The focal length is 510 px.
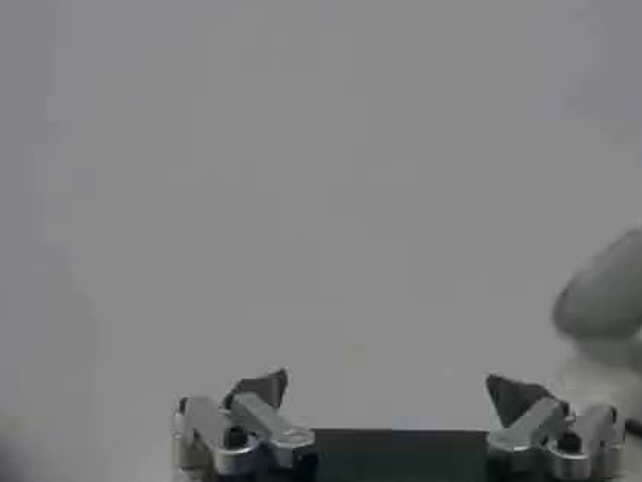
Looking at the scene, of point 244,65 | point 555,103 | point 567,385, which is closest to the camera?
point 567,385

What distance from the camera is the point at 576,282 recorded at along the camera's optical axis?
419 mm

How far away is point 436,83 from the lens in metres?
0.647

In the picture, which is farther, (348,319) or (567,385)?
(348,319)

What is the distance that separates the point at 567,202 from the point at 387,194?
23.1 centimetres

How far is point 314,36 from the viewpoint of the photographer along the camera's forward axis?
666 mm

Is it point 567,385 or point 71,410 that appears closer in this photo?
point 567,385

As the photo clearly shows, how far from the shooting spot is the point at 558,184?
0.626 meters

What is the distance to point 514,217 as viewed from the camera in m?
0.637

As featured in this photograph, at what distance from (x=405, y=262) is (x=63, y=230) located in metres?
0.482

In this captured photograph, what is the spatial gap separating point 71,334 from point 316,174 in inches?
16.41

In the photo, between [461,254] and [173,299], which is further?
[173,299]

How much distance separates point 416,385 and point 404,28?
18.24 inches

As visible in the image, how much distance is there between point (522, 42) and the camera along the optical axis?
0.620 metres

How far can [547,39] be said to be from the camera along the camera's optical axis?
0.615 meters

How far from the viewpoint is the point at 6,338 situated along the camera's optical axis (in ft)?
2.502

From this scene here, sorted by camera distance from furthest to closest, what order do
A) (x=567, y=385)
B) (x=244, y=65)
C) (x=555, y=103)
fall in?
(x=244, y=65) > (x=555, y=103) > (x=567, y=385)

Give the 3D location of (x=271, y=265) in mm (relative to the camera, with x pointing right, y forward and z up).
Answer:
(-65, 693, -34)

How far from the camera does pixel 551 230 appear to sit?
0.630m

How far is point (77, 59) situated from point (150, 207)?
8.89 inches

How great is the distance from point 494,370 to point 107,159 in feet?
1.972

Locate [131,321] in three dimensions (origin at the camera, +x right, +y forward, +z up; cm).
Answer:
(-26.3, 72.9, -11.2)

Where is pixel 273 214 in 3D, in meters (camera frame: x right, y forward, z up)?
(-0.062, 0.691, 0.035)
